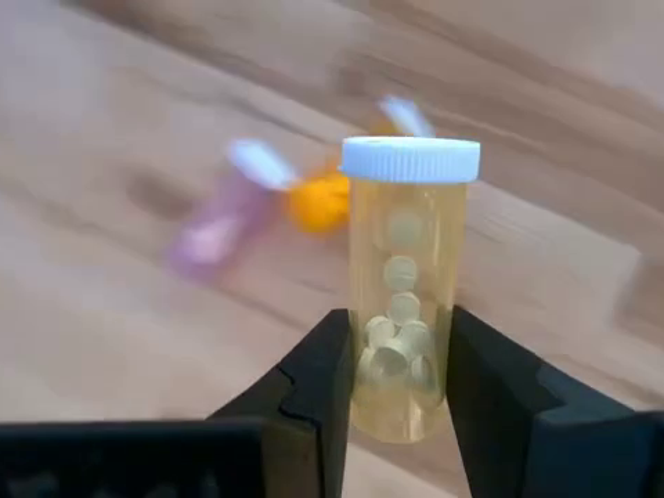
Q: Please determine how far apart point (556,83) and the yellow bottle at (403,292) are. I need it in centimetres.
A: 13.7 centimetres
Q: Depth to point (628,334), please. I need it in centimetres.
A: 17.6 centimetres
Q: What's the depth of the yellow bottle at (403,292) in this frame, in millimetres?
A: 86 millimetres
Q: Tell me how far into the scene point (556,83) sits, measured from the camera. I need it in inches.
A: 6.8 inches
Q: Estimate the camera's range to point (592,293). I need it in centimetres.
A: 17.7 centimetres
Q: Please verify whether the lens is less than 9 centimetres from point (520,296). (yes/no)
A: no
